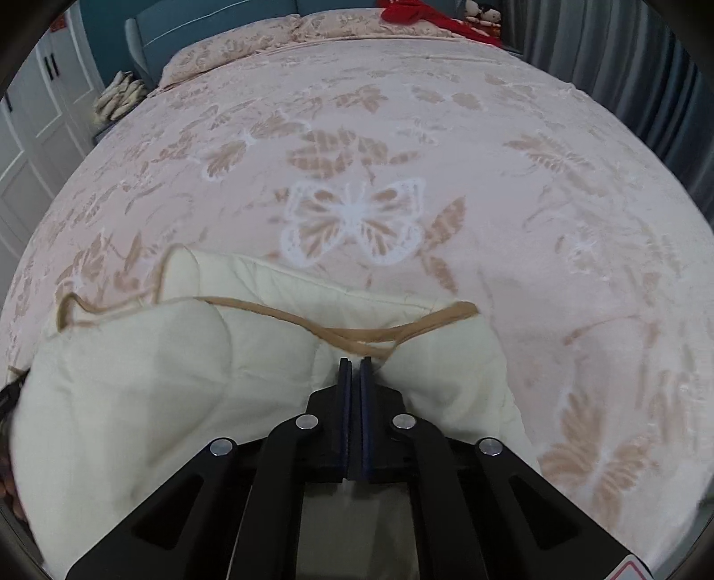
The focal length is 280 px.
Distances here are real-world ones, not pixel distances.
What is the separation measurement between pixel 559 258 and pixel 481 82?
0.476 meters

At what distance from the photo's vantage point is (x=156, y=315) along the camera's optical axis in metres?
0.130

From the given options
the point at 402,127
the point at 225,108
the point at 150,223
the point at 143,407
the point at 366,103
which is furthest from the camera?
the point at 225,108

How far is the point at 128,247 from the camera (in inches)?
8.33

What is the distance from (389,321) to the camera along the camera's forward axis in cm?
14.8

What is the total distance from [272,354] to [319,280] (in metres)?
0.054

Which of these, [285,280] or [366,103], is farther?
[366,103]

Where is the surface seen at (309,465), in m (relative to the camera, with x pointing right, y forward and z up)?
(-0.013, 0.064, -0.044)

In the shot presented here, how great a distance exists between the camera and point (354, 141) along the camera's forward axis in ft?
0.824

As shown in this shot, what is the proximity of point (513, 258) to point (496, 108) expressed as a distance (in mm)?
321

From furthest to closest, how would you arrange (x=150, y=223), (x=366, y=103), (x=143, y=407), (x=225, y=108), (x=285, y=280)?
(x=225, y=108) > (x=366, y=103) > (x=150, y=223) > (x=285, y=280) > (x=143, y=407)

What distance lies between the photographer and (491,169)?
0.220m

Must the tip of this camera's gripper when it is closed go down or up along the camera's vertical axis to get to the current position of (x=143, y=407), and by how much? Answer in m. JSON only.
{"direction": "down", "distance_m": 0.020}

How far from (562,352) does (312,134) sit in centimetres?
31.0

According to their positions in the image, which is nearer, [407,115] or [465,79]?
[407,115]

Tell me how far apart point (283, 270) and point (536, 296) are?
0.163 m

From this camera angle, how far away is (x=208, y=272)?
157mm

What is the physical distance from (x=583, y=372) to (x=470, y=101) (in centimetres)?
40.0

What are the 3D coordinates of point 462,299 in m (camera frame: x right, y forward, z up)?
(0.061, 0.156, 0.000)

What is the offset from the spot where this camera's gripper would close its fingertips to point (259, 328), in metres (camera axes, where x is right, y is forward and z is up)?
(-0.055, 0.014, 0.021)

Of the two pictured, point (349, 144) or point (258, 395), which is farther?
point (349, 144)

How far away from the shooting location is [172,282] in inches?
5.90

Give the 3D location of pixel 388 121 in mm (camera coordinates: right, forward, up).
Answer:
(35, 274, 209)

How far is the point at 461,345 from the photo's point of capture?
0.123 metres

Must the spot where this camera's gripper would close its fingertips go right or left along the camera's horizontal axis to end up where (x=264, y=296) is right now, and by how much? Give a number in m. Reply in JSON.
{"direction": "left", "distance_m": 0.056}

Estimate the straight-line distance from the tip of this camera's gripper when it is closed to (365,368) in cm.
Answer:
1.5

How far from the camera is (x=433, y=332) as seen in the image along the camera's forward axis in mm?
128
